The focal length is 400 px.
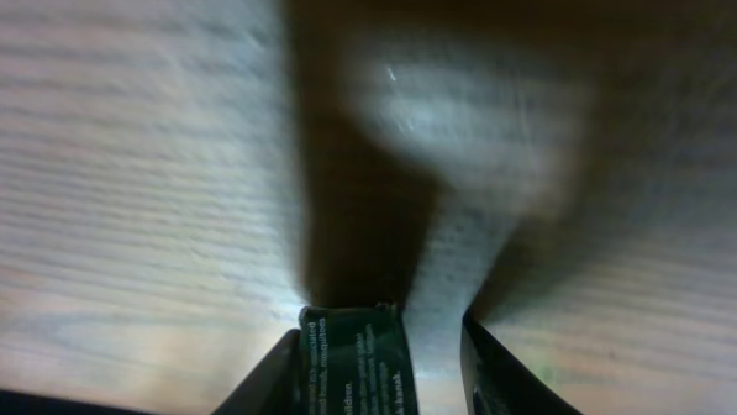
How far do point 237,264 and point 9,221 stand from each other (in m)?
0.050

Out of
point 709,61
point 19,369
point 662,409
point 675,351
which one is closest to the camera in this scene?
point 709,61

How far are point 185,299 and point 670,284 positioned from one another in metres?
0.109

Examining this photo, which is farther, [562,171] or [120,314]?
[120,314]

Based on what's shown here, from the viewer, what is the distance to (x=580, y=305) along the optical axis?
0.080m

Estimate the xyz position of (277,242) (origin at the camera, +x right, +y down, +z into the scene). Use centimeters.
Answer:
(-1.8, 0.7, 7.7)

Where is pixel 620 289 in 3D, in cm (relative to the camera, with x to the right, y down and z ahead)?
(4.7, 1.5, 7.3)

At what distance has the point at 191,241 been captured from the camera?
0.268ft

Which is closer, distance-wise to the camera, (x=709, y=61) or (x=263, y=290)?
(x=709, y=61)

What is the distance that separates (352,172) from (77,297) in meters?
0.104

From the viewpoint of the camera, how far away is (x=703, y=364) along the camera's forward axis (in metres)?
0.093

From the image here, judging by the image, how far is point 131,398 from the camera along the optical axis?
0.749 ft

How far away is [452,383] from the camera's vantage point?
0.128 metres

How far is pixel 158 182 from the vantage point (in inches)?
2.67

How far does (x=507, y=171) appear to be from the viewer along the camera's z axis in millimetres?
55

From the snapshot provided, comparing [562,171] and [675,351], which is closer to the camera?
[562,171]

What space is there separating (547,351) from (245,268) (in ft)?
0.249

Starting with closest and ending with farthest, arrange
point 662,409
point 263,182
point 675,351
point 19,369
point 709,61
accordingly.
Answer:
point 709,61 → point 263,182 → point 675,351 → point 662,409 → point 19,369

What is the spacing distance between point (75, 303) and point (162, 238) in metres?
0.063

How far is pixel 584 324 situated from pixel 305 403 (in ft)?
0.199

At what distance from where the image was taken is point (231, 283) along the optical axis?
0.308 feet

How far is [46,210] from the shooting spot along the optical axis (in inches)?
3.16

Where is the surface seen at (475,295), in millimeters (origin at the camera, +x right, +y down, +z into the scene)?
(22, 18, 83)
